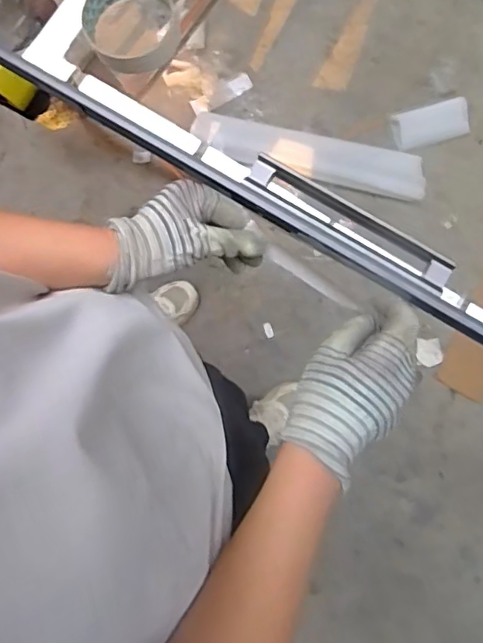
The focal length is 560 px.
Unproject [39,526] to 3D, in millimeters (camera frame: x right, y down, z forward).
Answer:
(-76, 76, 231)

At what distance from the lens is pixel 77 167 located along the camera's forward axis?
1439 millimetres

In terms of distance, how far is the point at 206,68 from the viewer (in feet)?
4.41

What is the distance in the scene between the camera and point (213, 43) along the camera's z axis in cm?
136.2

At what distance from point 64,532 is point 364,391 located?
0.22 meters

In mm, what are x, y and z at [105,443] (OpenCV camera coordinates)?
(-63, 55, 275)

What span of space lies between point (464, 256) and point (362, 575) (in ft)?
2.52

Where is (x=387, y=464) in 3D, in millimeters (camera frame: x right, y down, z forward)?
(343, 325, 1337)

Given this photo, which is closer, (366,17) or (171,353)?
(171,353)

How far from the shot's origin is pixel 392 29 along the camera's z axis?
1.35 m

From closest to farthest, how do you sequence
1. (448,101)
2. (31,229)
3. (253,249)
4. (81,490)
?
1. (81,490)
2. (31,229)
3. (253,249)
4. (448,101)

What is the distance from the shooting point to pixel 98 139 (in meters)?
1.41

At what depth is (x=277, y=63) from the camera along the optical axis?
4.472 ft

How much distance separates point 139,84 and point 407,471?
107.5cm

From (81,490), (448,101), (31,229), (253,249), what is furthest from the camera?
(448,101)

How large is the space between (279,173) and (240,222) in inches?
2.44

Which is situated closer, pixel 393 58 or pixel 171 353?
pixel 171 353

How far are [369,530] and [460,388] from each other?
38.1 cm

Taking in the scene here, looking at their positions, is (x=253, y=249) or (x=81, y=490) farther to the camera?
(x=253, y=249)

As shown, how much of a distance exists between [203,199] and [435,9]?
134.4cm

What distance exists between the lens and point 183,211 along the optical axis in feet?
1.39

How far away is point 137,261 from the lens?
1.352ft

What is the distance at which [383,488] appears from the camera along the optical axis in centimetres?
132.3
